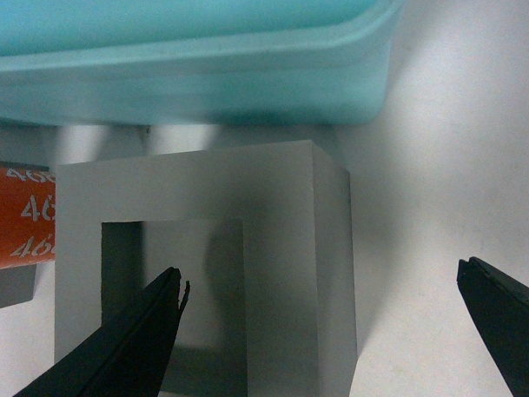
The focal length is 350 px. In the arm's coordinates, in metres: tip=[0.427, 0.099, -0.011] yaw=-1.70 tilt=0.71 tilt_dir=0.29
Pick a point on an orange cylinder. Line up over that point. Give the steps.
Orange cylinder: pixel (28, 190)
Going straight down, the gripper lands at: (305, 270)
Offset right in the image: about -0.124 m
Offset up in the image: about 0.026 m
Image right, in the arm's axes = (cos(yaw), sin(yaw)) = (cos(-1.70), sin(-1.70)) = (-0.129, -0.992)
Image up, in the arm's axes = (-sin(yaw), cos(yaw)) = (0.992, -0.129)
Move = offset right * image right + offset up * image up = -0.124 * (-0.129, -0.992) + 0.026 * (0.992, -0.129) = (0.042, 0.120) m
New position = tip + move = (0.427, 0.099) + (0.042, 0.120) = (0.469, 0.219) m
Distance to move = sqrt(0.042^2 + 0.120^2) = 0.127 m
Already lined up (within 0.02 m)? 0.127 >= 0.02, so no
